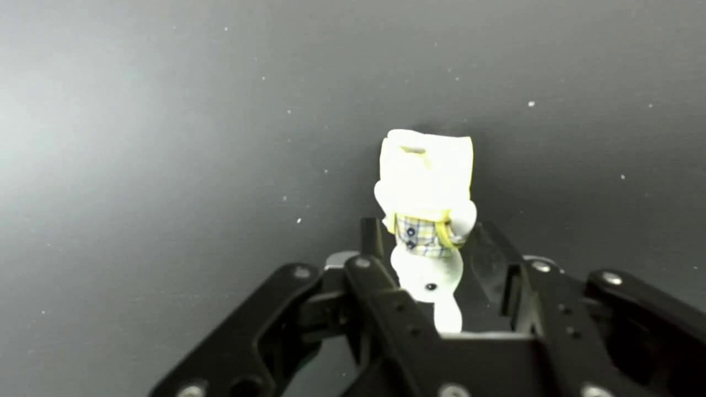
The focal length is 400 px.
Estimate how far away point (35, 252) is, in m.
0.199
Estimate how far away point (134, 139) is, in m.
0.183
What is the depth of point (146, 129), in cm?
18.2
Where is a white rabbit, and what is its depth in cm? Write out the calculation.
Position in the image: (427, 205)
Endpoints: (425, 135), (425, 301)
Size in the image = 301 - 135 = 166 px
True size ≈ 7.4 cm
Distance = focal length * true size / size in the image = 400 * 7.4 / 166 = 17.8 cm
